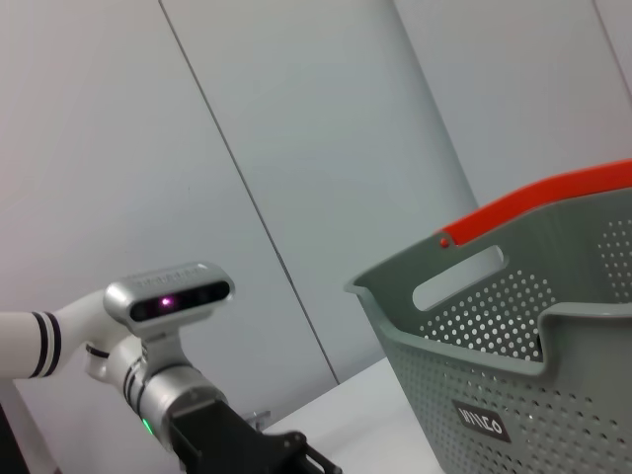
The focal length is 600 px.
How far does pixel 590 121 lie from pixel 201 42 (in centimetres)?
51.6

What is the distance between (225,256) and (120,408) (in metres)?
0.247

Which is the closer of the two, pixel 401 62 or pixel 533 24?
pixel 533 24

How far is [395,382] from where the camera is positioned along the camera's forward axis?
78.4 cm

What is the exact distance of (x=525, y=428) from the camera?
344 millimetres

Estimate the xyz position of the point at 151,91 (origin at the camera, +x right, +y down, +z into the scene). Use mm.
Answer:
(-233, -203, 823)

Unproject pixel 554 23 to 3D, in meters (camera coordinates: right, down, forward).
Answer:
(0.244, -0.228, 0.636)

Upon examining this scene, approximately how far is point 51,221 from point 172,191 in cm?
15.8

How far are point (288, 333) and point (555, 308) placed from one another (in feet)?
2.116

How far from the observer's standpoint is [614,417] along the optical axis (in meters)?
0.275

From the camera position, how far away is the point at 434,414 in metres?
0.462

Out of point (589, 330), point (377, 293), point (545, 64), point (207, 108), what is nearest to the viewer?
point (589, 330)

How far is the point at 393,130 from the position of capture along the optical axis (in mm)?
928

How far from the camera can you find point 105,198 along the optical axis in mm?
808

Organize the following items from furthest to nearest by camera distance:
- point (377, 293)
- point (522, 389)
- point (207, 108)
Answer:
1. point (207, 108)
2. point (377, 293)
3. point (522, 389)

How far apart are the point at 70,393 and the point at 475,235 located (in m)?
0.563

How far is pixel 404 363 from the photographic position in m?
0.470

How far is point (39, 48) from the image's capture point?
0.781 m

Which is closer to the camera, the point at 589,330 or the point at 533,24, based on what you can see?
the point at 589,330

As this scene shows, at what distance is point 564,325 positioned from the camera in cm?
27.1

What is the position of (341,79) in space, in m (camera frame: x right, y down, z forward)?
(0.028, -0.241, 0.902)

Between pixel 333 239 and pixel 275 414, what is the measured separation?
0.891ft

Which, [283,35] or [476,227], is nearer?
[476,227]
